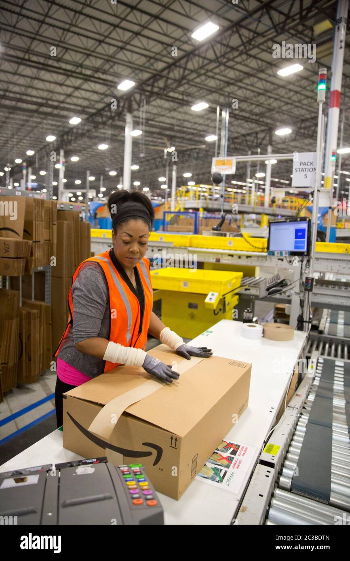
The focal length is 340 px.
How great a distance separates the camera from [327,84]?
12.6 m

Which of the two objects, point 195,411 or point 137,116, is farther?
point 137,116

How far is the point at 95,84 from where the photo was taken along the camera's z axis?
44.3 feet

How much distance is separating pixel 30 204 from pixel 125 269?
104 inches

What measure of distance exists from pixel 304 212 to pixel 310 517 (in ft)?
51.2

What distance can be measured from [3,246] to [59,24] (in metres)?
9.43

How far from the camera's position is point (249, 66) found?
466 inches

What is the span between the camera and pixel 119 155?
25109 mm

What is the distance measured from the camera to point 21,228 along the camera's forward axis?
354 centimetres

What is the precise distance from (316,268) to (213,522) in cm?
366

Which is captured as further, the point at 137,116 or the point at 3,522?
the point at 137,116

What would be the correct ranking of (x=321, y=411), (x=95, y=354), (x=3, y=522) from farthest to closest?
(x=321, y=411), (x=95, y=354), (x=3, y=522)

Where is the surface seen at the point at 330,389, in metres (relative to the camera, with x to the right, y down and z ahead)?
(1.09, 0.76, 2.37)

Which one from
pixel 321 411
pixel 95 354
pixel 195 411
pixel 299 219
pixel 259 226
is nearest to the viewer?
pixel 195 411

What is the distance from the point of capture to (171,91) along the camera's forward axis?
43.1ft

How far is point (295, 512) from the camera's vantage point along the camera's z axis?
117 centimetres

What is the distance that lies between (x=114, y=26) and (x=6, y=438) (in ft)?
36.1

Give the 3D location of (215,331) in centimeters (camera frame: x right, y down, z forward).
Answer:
(33, 41, 274)

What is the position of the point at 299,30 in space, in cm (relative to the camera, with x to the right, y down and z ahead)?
(364, -730, 991)

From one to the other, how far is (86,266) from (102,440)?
67 cm

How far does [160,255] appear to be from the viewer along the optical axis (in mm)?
4988

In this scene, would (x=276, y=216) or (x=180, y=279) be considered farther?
(x=276, y=216)

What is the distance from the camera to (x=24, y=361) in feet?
12.4
